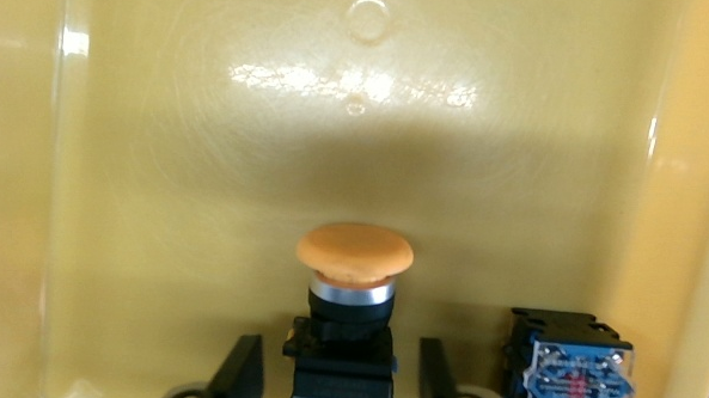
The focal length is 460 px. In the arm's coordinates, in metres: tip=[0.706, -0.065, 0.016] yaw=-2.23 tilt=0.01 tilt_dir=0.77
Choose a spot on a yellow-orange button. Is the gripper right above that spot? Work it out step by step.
Yellow-orange button: pixel (355, 248)
Where the gripper would land: (343, 362)
Error right in the image ≈ 0.005 m
Error up in the image ≈ 0.042 m
Image right, in the arm's axes = (cos(yaw), sin(yaw)) = (cos(-2.23), sin(-2.23)) = (-0.612, -0.790)
Image up, in the arm's axes = (-sin(yaw), cos(yaw)) = (0.790, -0.612)
Move = error right * image right + error up * image up = 0.005 * (-0.612, -0.790) + 0.042 * (0.790, -0.612) = (0.030, -0.030) m
Target = tip + move = (0.706, -0.065) + (0.030, -0.030) = (0.736, -0.095) m
Length of the move = sqrt(0.030^2 + (-0.030)^2) = 0.042 m
Lined up (within 0.02 m)? 0.042 >= 0.02, so no
